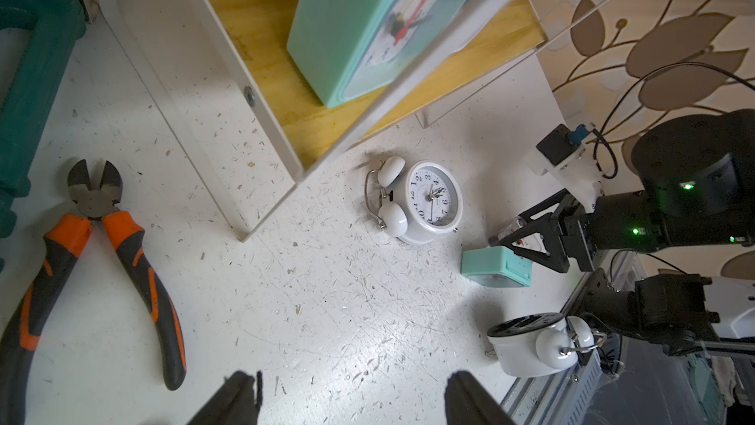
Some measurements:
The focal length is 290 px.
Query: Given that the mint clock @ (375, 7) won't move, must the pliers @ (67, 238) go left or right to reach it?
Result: right
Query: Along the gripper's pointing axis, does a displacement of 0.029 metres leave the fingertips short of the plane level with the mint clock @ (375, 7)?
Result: yes
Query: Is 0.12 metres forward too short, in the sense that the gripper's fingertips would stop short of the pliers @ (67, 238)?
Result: no
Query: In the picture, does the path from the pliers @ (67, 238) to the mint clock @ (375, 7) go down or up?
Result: up
